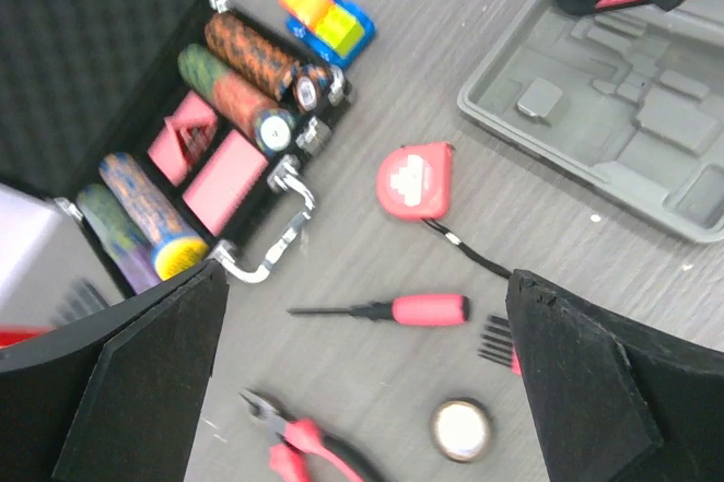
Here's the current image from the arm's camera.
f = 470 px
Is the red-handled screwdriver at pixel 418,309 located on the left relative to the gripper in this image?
No
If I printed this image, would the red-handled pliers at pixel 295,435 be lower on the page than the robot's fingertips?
Yes
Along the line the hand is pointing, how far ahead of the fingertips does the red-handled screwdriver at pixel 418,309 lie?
Roughly 9.0 cm
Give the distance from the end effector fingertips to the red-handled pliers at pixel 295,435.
Roughly 26.6 cm
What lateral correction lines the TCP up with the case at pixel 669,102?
19.9 cm to the right
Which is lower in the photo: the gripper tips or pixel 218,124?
The gripper tips
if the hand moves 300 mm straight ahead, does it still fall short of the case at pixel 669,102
No
